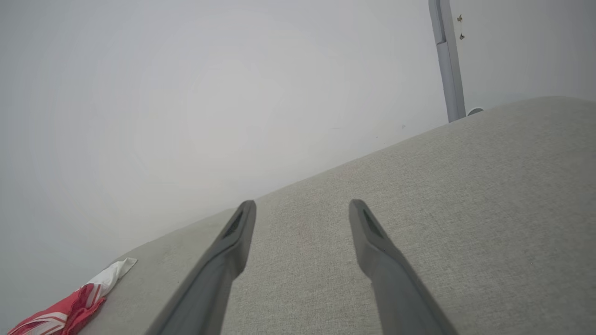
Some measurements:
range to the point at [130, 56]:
0.482 m.
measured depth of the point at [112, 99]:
0.525 m.
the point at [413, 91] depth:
0.505 m.
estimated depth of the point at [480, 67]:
0.515 m.
